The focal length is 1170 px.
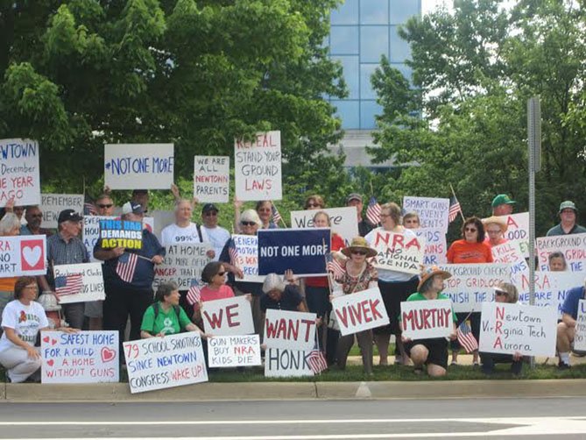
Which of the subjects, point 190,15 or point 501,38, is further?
point 501,38

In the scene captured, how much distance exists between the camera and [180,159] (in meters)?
17.3

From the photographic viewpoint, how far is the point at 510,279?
14647 mm

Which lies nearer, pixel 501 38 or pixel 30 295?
pixel 30 295

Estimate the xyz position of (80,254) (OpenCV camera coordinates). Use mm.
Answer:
(-2578, 419, 14149)

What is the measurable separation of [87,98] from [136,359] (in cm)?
475

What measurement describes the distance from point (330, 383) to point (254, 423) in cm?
260

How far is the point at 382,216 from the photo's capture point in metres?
14.7

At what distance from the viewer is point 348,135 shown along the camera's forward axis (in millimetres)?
65124

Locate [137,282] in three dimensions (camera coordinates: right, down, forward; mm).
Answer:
(-1876, 758, 14134)

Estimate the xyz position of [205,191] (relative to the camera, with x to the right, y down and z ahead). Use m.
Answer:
(-1.22, -0.40, 16.31)

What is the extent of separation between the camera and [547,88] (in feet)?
100

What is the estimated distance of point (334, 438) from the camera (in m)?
9.66

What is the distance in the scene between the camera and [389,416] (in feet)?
37.0

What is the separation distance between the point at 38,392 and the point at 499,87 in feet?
76.4

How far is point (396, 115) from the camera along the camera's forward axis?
4900 centimetres

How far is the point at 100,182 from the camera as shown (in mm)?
20095

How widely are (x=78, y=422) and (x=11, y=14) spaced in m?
7.65

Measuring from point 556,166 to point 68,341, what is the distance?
19.9m

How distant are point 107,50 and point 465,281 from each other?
542 centimetres

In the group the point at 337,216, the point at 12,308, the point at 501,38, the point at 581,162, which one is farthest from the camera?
the point at 501,38

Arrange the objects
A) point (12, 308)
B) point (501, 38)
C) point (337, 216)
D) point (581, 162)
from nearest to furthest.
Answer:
point (12, 308) < point (337, 216) < point (581, 162) < point (501, 38)
